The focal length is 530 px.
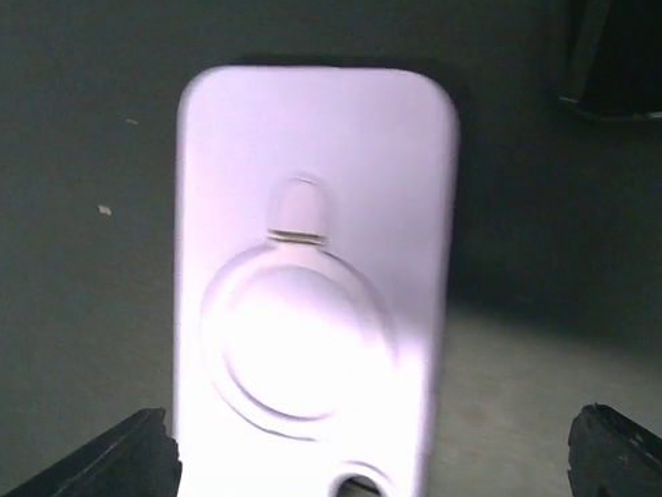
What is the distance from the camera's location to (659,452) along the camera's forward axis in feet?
0.23

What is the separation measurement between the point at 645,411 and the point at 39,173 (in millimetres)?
200

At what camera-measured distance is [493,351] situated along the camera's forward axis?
0.14 m

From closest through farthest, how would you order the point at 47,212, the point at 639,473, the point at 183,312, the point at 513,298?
the point at 639,473 < the point at 513,298 < the point at 183,312 < the point at 47,212

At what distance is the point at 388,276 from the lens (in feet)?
0.45

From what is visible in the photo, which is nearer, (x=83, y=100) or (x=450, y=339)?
(x=450, y=339)

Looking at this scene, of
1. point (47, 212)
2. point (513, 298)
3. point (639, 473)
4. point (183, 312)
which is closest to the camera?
point (639, 473)

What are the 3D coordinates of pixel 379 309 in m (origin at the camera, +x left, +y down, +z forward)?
(-0.013, 0.016, 0.140)

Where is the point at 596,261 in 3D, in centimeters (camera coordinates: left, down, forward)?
(-6.9, 0.3, 13.2)

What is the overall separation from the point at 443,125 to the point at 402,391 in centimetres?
7.1

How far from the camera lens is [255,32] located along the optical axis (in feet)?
0.50

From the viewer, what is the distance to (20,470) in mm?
201

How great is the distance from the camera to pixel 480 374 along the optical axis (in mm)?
145

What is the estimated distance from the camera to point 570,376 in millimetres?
138

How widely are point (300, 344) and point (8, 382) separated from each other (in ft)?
0.40

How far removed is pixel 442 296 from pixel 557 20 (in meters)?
0.08

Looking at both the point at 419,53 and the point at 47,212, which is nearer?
the point at 419,53

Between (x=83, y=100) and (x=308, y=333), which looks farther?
(x=83, y=100)

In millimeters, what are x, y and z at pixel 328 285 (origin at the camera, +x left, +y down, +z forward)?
(1, 10, 144)

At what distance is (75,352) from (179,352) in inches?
1.94

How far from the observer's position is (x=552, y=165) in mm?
133

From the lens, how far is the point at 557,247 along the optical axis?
0.14 m
